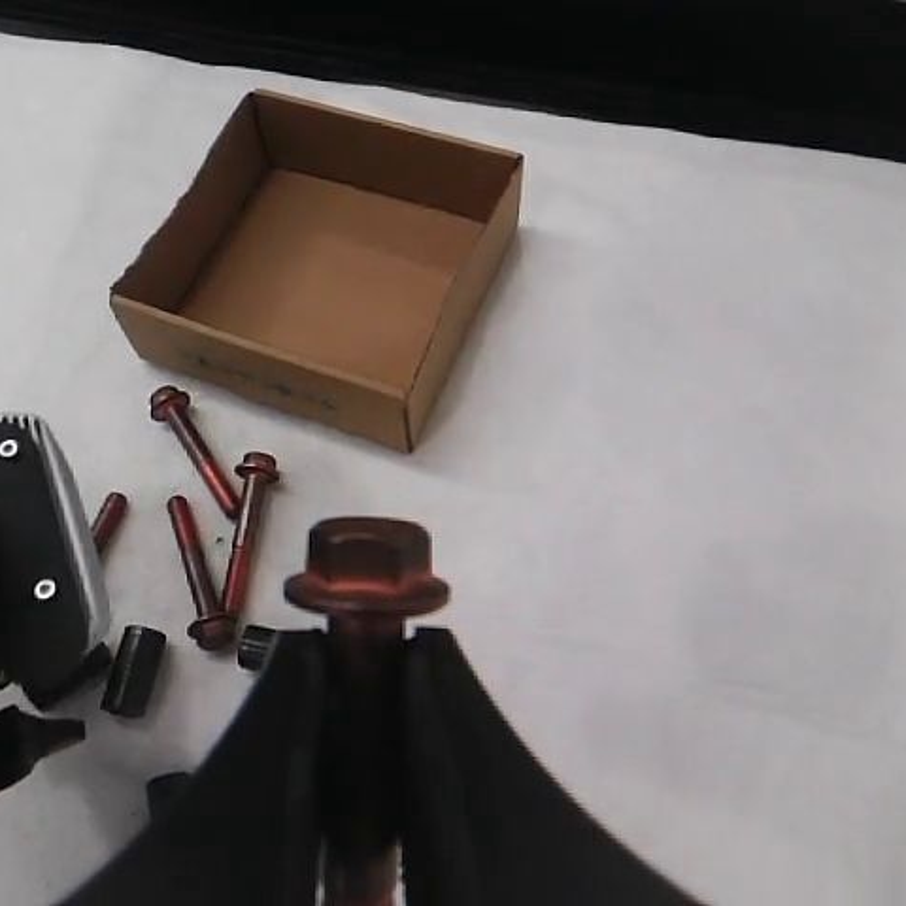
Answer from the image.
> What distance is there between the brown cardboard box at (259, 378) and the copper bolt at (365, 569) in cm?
Estimated: 31.6 cm.
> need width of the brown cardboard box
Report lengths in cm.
roughly 15.6 cm
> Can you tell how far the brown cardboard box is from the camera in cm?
41.7 cm.
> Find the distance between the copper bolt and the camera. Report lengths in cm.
About 10.6 cm.
